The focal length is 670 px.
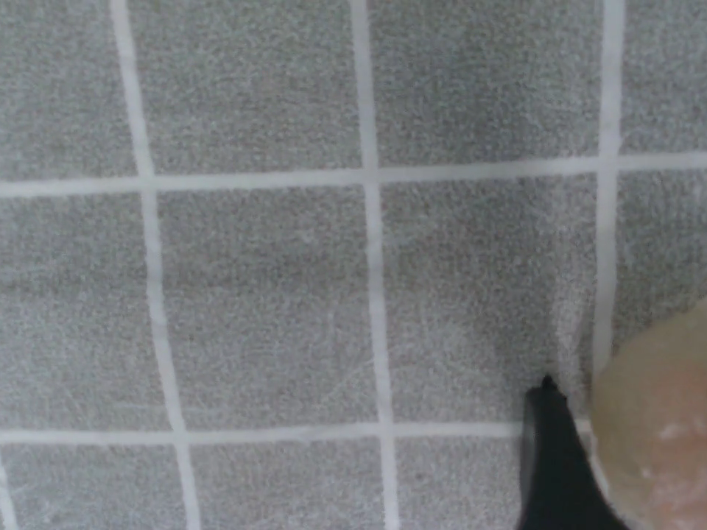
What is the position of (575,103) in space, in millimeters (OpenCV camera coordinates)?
(36, -26, 107)

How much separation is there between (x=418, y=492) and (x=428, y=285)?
4.1cm

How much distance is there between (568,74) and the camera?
0.106 metres

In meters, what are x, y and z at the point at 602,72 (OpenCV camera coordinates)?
(0.040, -0.031, 0.106)

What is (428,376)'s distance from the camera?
0.121 meters

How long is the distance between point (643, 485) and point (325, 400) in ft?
0.187

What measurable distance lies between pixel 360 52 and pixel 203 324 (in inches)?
2.17

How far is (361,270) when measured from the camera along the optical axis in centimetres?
11.8

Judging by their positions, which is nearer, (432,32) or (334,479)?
(432,32)

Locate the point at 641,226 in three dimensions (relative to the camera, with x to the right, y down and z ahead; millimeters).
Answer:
(48, -7, 110)

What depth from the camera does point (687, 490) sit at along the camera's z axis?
0.353 feet

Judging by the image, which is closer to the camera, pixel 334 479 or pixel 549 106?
pixel 549 106

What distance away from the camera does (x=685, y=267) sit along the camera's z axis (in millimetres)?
111

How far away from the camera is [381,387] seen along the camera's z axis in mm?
123

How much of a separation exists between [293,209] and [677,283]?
6.7 cm

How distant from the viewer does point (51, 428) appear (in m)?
0.132

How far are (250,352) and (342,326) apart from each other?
1.8 cm

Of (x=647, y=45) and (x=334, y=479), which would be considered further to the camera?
(x=334, y=479)

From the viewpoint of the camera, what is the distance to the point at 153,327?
0.124 meters

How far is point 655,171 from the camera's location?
108mm
